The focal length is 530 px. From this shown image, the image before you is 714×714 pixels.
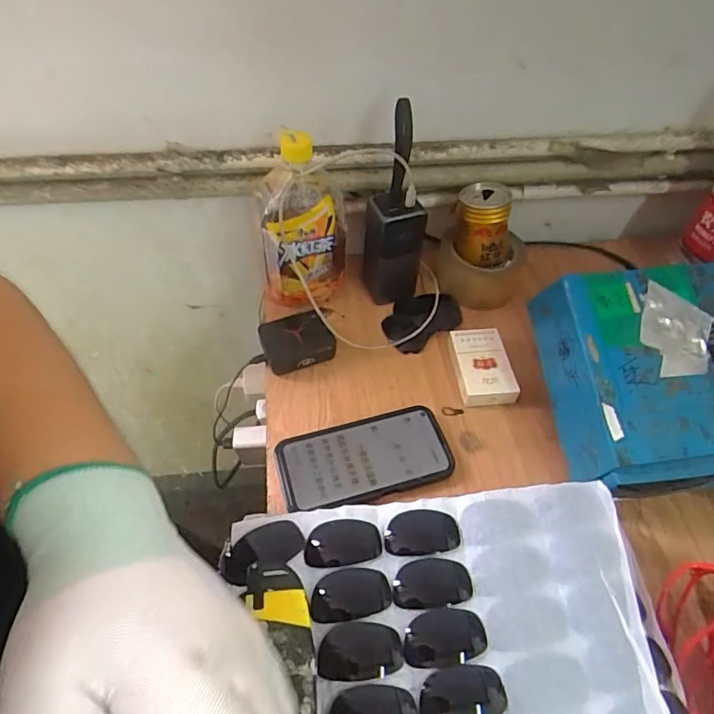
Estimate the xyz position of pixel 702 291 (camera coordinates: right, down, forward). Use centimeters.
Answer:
(32.8, -6.2, 50.1)

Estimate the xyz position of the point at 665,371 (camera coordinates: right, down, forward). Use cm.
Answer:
(27.0, 1.3, 46.4)

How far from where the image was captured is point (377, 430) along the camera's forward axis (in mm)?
531

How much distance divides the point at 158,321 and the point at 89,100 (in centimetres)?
33.2

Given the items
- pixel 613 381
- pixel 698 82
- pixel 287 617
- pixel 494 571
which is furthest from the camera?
pixel 698 82

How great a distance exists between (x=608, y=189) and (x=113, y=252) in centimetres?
64.2

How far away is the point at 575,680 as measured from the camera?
339 mm

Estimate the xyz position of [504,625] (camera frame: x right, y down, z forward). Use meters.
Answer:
(0.100, 0.182, 0.358)

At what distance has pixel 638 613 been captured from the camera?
36.3cm

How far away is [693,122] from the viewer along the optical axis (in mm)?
683

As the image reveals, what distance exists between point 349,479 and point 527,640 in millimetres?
204

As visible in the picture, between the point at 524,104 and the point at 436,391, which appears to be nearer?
the point at 436,391

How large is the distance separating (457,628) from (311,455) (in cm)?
20.3

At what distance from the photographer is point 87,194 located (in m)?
0.577

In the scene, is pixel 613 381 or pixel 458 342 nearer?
pixel 613 381

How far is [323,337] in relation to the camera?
592mm

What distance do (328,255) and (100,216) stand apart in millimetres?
288

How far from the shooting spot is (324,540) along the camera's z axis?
16.04 inches

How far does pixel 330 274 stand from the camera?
61.5 cm

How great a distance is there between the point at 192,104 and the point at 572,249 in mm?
511

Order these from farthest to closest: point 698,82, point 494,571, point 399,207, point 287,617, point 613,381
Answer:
point 698,82, point 399,207, point 613,381, point 494,571, point 287,617

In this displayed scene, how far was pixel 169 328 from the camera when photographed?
2.648ft

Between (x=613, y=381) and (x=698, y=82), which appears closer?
(x=613, y=381)
